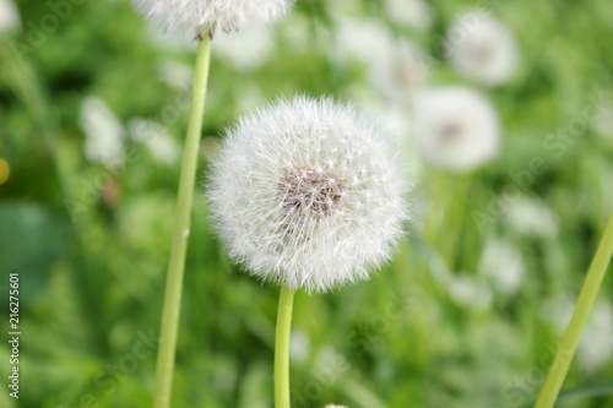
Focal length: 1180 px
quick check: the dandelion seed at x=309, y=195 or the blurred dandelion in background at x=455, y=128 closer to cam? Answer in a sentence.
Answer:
Pretty sure it's the dandelion seed.
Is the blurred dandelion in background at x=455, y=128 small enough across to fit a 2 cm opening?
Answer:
no
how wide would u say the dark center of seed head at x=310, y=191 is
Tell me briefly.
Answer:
Close to 1.4 cm.
